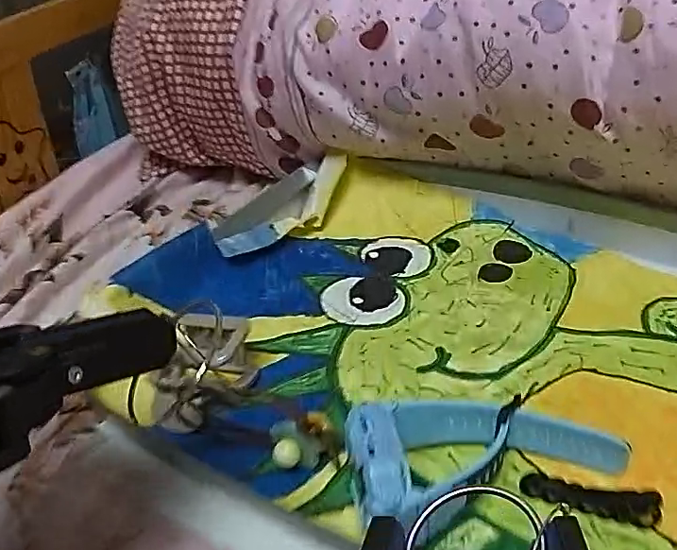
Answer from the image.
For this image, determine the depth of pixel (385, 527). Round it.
4 in.
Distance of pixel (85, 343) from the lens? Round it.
6 in.
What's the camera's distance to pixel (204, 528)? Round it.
9 in.
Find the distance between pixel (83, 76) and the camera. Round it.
63 in.
